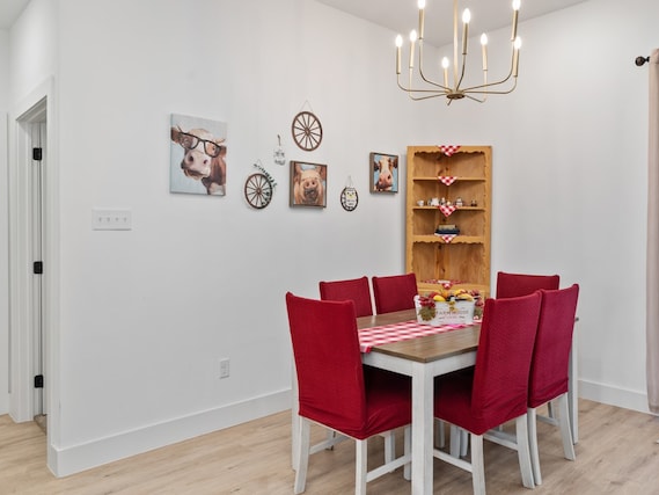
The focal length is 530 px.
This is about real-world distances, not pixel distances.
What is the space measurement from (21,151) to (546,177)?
3.73m

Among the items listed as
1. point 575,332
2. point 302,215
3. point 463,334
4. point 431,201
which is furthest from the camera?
point 431,201

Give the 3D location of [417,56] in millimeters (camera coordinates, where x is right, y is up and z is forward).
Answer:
(758, 1646, 4599)

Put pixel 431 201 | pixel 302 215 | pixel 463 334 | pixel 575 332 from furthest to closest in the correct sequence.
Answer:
pixel 431 201, pixel 302 215, pixel 575 332, pixel 463 334

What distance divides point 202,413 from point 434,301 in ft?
5.11

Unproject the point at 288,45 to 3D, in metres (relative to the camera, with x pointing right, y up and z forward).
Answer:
(-0.28, 1.38, 3.64)

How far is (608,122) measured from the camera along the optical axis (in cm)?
376

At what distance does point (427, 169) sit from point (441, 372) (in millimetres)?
2732

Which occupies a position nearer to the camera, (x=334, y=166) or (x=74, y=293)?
(x=74, y=293)

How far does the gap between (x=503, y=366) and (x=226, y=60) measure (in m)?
2.39

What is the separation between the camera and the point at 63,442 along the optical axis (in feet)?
8.75

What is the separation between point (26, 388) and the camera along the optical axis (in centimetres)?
344

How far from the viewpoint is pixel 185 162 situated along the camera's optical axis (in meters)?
3.11

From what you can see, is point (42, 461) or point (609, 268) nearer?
point (42, 461)

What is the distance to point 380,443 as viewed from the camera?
308 centimetres

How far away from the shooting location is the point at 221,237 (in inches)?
130

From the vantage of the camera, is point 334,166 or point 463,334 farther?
point 334,166

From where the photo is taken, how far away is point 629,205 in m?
3.67

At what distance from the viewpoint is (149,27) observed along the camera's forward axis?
295 cm

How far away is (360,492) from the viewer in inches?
86.1

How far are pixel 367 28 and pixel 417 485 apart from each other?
3356 mm

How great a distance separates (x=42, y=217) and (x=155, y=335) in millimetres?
1205

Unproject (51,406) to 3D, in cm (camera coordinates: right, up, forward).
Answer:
(-143, -82, 272)
